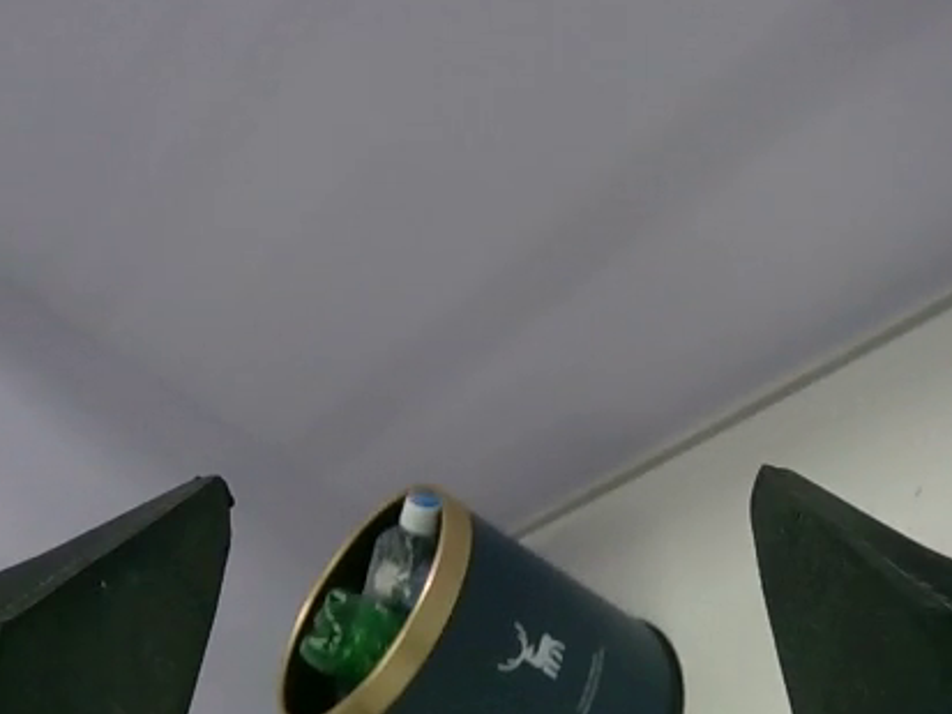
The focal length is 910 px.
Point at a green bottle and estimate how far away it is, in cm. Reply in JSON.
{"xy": [349, 636], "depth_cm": 69.5}
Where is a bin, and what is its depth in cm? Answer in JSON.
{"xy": [524, 705], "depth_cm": 68.4}
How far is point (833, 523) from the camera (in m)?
0.12
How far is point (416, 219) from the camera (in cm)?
90.3
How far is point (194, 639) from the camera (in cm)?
13.4
